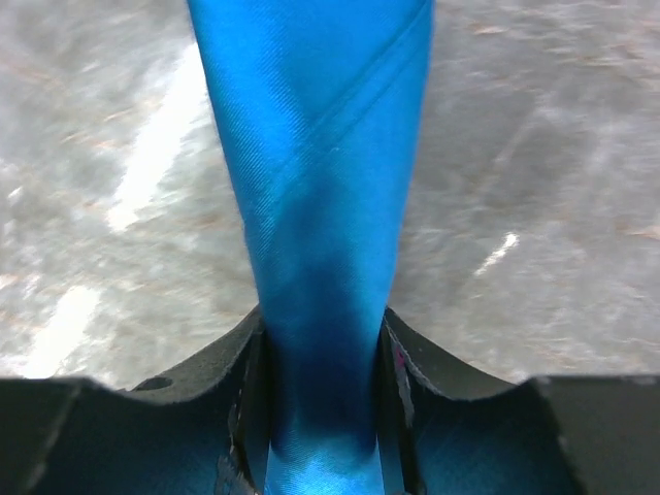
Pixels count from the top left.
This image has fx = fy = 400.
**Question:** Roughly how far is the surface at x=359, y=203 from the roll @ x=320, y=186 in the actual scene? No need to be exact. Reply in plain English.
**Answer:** Estimated: 11mm.

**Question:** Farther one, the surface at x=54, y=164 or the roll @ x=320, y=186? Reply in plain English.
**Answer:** It would be the surface at x=54, y=164.

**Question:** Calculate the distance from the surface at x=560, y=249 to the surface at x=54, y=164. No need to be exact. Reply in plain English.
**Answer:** It's about 179mm.

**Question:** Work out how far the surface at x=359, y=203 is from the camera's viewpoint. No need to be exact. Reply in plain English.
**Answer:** It's roughly 97mm from the lens.

